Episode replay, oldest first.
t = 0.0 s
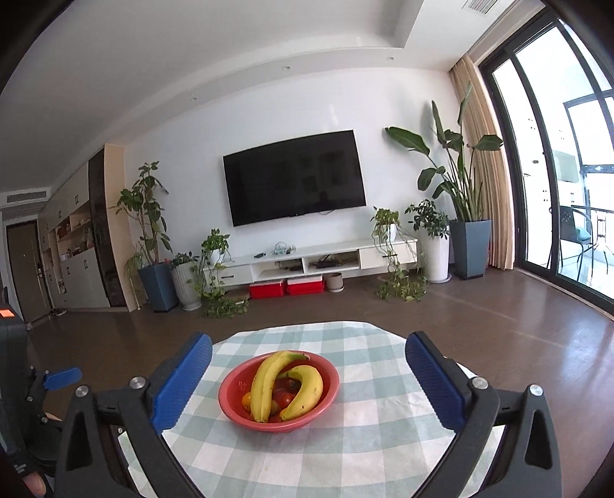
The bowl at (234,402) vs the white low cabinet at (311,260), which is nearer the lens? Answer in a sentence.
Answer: The bowl is closer to the camera.
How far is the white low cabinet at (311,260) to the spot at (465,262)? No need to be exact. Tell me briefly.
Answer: Estimated: 158 centimetres.
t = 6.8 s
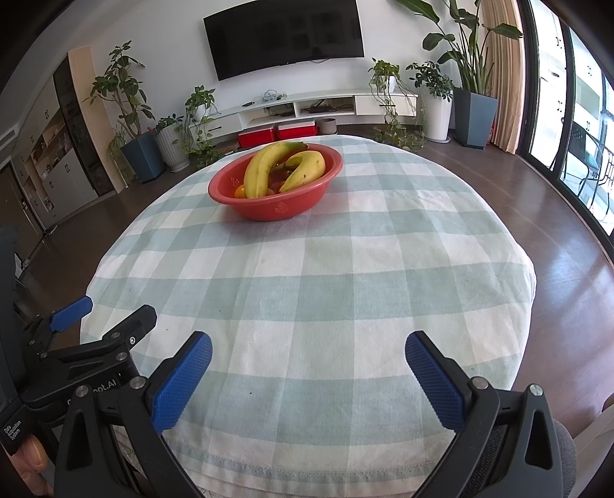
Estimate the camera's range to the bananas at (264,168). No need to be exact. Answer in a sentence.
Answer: The camera is 31 centimetres from the bananas at (264,168).
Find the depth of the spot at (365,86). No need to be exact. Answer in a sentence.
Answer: It's about 174 centimetres away.
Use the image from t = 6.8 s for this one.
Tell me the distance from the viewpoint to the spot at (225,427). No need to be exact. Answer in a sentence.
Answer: The spot at (225,427) sits about 14 centimetres away.
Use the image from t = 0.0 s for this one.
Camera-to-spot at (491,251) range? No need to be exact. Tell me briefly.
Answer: Around 205 centimetres.
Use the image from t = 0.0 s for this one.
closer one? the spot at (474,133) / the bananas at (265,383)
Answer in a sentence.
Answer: The bananas at (265,383) sits closer.
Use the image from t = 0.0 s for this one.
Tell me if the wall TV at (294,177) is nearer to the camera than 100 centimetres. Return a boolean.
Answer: False
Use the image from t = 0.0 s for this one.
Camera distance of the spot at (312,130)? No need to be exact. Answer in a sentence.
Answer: I'd say 218 centimetres.
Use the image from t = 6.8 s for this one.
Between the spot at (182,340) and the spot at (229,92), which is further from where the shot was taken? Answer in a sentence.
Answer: I think the spot at (229,92).
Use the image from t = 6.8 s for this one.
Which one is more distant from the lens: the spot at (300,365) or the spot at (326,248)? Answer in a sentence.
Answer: That would be the spot at (326,248).
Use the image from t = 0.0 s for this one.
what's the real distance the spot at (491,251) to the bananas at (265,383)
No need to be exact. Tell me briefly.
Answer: Best guess: 276 centimetres.
